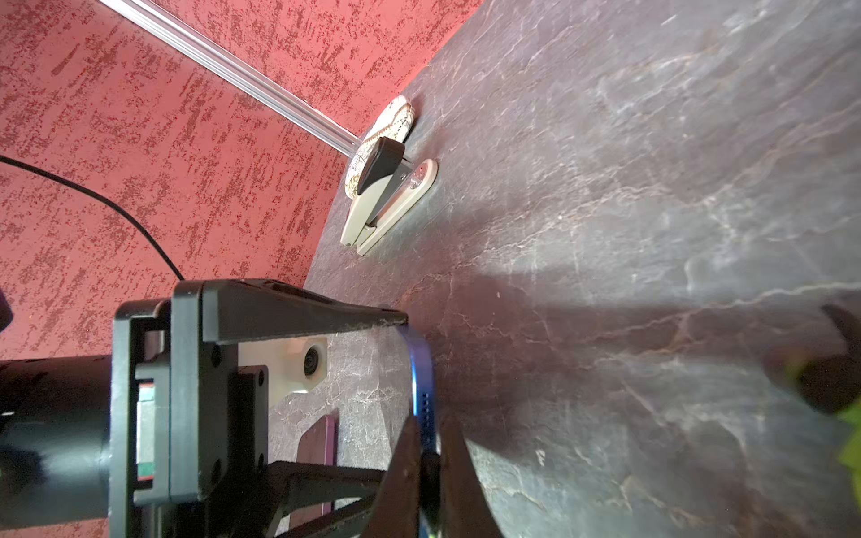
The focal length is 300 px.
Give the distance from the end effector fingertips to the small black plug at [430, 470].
~0.016 m
